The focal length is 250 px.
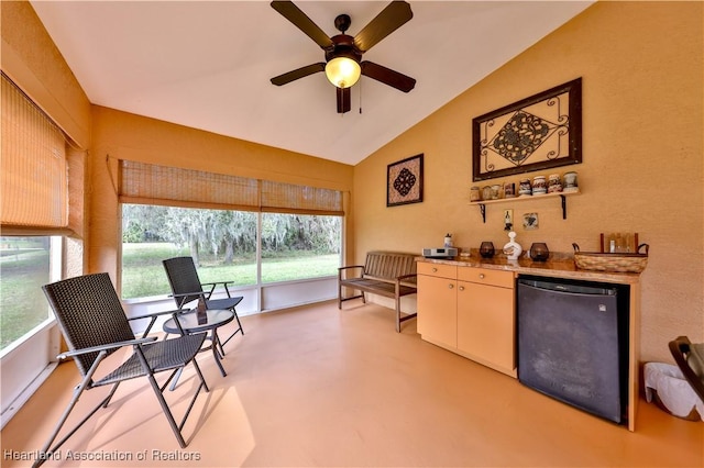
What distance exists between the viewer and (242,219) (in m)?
3.72

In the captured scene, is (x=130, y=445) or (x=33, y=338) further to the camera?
(x=33, y=338)

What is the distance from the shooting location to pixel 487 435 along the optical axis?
156cm

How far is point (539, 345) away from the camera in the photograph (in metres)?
1.90

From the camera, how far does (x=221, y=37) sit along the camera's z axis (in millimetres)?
1985

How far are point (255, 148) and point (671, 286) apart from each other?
4.51 m

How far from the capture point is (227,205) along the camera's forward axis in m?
3.48

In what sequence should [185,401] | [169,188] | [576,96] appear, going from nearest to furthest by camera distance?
[185,401] < [576,96] < [169,188]

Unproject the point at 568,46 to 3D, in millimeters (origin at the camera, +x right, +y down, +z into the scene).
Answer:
(1970, -1709, 2258)

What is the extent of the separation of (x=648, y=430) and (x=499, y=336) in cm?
90

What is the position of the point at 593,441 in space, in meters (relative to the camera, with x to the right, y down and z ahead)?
(1.47, 1.26, 1.51)

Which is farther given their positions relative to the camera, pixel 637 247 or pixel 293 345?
pixel 293 345

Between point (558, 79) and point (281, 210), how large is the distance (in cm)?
365

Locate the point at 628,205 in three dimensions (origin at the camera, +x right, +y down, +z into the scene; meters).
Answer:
(2.20, -0.22, 1.97)

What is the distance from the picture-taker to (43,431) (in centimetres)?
156

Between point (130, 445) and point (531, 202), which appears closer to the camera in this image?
point (130, 445)

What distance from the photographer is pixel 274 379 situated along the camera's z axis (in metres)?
2.13

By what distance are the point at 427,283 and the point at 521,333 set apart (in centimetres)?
95

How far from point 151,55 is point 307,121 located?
1.60m

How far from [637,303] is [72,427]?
368 centimetres

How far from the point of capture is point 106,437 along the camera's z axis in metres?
1.53

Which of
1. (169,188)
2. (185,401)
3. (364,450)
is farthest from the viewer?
(169,188)

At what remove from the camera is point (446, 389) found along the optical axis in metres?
2.00
